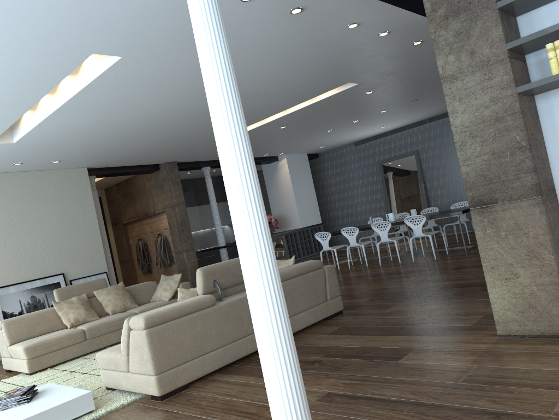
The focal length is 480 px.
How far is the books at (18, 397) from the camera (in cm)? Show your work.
Edges: (0, 398), (37, 389)
Real size ≈ 32.8 cm
Size in pixels = √((37 − 0)² + (398 − 389)²) = 38 px
Distance = focal length × real size ÷ size in pixels = 480 × 32.8 ÷ 38 = 414.3 cm
